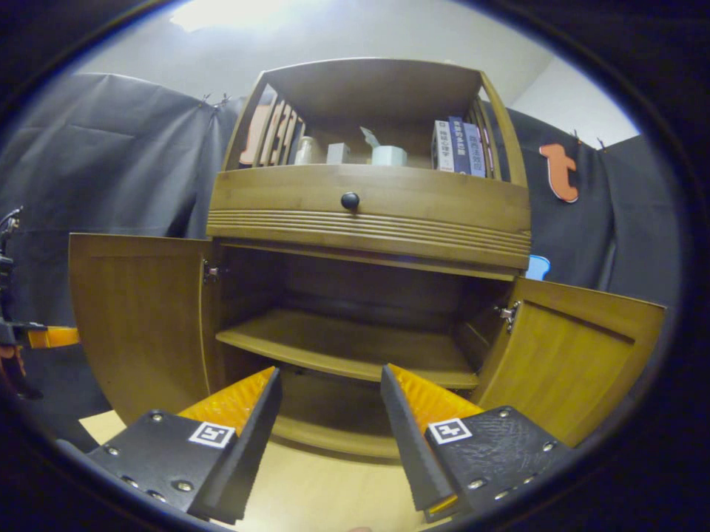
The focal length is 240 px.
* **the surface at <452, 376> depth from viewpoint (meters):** 0.384
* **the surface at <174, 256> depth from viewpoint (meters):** 0.330
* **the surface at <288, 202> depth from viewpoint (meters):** 0.362
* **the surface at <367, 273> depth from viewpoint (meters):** 0.737
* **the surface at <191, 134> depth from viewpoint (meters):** 0.718
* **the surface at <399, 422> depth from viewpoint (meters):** 0.090
